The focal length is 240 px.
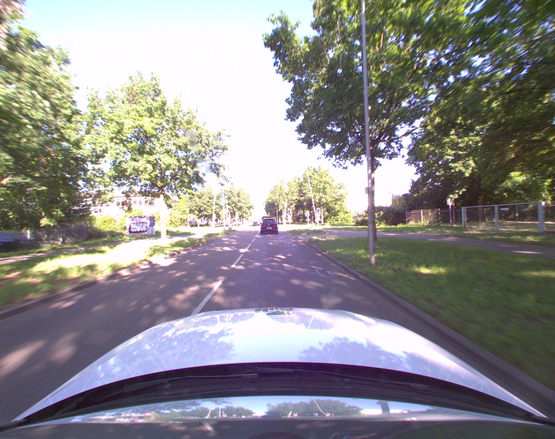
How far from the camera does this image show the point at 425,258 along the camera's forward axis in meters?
7.64

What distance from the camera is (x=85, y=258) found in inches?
391

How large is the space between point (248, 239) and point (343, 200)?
3444 cm

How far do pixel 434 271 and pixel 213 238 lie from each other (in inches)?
731

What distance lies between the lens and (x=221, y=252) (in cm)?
1153

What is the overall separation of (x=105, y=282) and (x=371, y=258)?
25.2 ft

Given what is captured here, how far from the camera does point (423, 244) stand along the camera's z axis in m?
9.95

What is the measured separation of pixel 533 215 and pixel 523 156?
84.1 feet

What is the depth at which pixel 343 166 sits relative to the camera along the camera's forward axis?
12309 mm

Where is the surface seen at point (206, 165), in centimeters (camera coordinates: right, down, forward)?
(-495, -369, 1627)

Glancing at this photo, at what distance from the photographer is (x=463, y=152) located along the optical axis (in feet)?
68.7

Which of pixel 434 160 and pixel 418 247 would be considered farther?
pixel 434 160

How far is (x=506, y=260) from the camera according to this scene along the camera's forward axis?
6735 millimetres

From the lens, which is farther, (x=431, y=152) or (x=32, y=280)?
(x=431, y=152)

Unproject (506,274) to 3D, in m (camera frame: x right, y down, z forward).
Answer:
(5.17, 1.22, 5.53)

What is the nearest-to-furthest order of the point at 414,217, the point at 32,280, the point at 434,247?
the point at 32,280
the point at 434,247
the point at 414,217

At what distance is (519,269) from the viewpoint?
5.88 metres

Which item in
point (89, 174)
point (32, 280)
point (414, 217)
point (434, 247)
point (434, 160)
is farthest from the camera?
point (414, 217)

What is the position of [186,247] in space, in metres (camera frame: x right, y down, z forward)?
(-5.38, 1.62, 13.75)

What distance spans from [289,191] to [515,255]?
4716cm

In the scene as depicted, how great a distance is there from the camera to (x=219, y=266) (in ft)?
26.3

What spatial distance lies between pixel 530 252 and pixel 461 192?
21399 mm

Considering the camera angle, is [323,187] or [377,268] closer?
[377,268]
